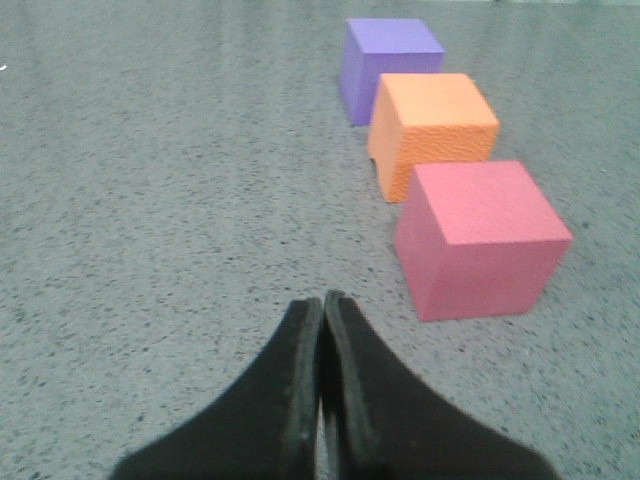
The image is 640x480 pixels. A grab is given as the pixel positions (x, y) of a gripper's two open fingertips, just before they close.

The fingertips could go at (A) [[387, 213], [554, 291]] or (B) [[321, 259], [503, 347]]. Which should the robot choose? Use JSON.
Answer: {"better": "A", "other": "slips"}

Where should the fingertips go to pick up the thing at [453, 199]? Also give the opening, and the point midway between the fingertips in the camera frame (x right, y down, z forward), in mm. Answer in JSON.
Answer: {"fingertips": [[397, 202], [555, 288]], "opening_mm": 90, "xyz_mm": [78, 13, 256]}

